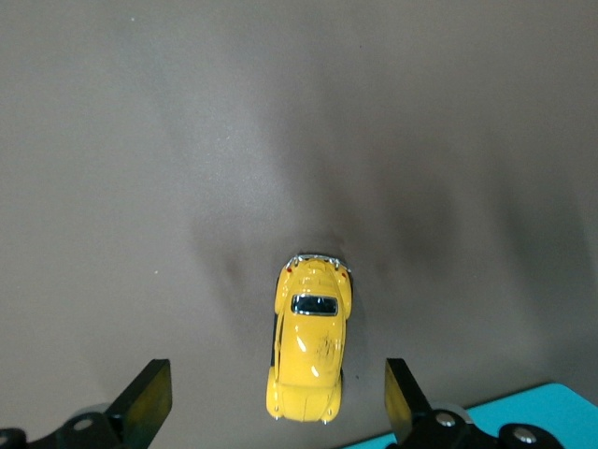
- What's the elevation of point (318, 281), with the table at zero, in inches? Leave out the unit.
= 1.0
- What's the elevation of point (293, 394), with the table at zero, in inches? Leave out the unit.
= 1.4
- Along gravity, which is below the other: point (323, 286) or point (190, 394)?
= point (190, 394)
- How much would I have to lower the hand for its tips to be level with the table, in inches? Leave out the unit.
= 2.7
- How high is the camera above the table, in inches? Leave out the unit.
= 8.7
